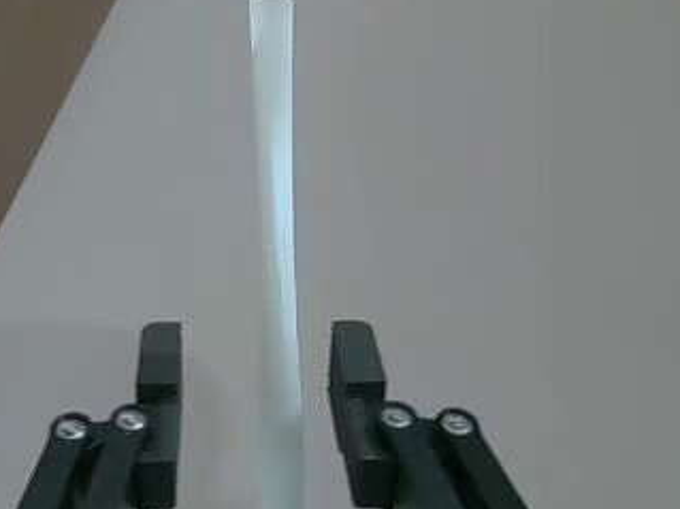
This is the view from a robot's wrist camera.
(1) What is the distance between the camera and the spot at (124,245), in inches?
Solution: 25.5 inches.
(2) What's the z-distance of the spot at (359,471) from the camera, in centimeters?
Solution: 16.0 centimeters.
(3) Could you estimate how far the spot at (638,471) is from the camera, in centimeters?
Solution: 56.6 centimeters.
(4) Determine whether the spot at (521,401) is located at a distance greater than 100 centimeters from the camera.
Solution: Nope.
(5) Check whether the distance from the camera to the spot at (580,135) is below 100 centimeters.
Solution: Yep.
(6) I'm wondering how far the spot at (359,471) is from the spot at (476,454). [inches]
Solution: 0.8 inches.
